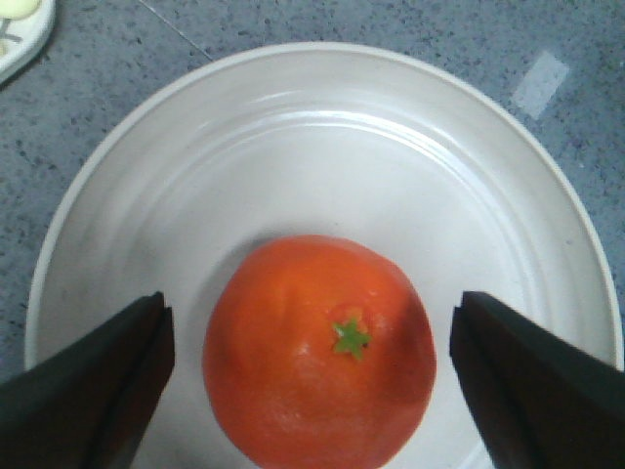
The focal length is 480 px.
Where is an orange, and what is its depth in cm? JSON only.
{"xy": [320, 350], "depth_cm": 12.1}
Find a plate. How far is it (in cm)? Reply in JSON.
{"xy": [322, 127], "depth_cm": 20.0}
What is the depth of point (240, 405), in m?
0.12
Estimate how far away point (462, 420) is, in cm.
18.4
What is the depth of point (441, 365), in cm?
18.7
